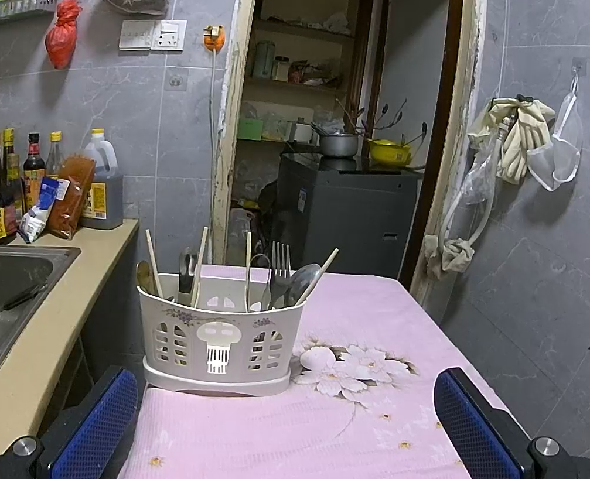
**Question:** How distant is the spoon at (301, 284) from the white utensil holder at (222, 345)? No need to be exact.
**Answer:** 4 inches

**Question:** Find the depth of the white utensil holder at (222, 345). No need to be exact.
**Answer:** 15 inches

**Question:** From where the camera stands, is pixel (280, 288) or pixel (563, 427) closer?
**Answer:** pixel (280, 288)

